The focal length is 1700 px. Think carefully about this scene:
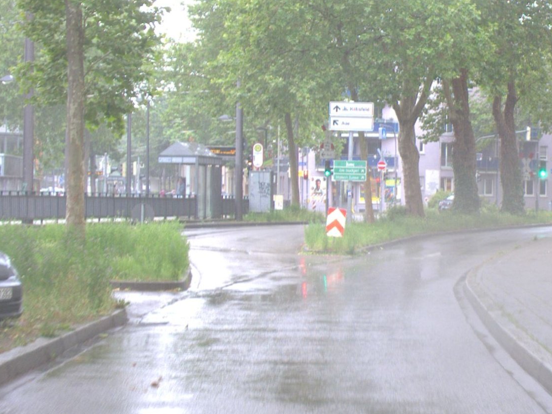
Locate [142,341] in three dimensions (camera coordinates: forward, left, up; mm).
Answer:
(16124, 1257, -1255)

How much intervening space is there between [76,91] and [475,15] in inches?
1040

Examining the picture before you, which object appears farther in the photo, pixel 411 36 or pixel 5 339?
pixel 411 36

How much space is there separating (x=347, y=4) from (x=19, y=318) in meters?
38.8

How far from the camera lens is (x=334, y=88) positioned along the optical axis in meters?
56.0

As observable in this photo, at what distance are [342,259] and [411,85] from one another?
7.31 m

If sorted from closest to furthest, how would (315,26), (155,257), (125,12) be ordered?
1. (155,257)
2. (125,12)
3. (315,26)

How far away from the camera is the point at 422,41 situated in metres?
56.0

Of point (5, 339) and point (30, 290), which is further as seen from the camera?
point (30, 290)

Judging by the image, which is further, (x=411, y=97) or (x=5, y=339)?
(x=411, y=97)

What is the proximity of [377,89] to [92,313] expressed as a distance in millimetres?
38608

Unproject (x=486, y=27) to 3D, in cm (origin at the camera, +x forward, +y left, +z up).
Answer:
(5983, -742, 630)

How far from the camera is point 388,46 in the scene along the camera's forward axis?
55765mm

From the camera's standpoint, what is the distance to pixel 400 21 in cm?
5593

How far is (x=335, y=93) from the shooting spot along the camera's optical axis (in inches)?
2185

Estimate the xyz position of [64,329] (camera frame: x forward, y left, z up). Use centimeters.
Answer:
(1596, 197, -114)

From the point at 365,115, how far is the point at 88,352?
123 feet

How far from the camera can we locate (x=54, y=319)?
1675 cm

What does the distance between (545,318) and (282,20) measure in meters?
38.6

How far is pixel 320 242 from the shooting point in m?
47.9

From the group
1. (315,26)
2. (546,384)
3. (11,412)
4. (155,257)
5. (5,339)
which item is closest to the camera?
(11,412)

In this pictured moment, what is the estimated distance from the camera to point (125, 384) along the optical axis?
1243cm

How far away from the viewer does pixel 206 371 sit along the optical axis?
13.1m
